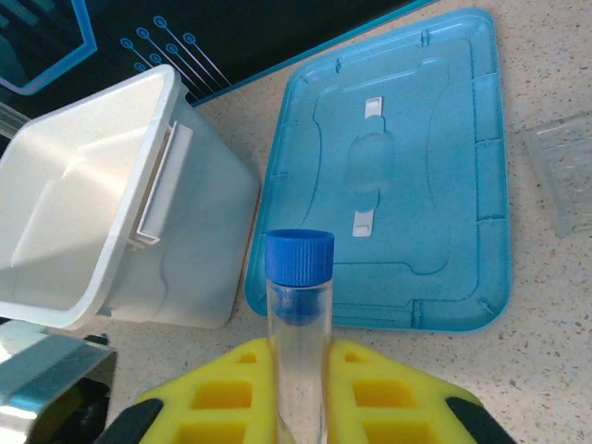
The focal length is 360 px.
> distance camera pixel 377,223
A rough figure will do.
approx. 34 cm
> Depth reading at pixel 461,293? A rough figure will do.
approx. 28 cm
> Tell me which of pixel 107,269 and pixel 441,291 sits nearer to the lens.
pixel 107,269
> From this vantage point, how far off is pixel 572,247? A rough figure will do.
approx. 26 cm
